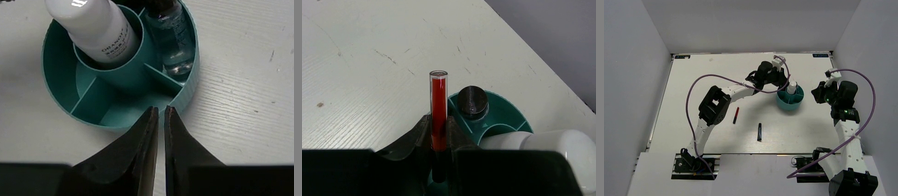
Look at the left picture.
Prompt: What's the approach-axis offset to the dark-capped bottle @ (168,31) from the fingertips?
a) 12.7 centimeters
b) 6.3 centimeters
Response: a

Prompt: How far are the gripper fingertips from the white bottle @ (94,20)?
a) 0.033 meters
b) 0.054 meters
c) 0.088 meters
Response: c

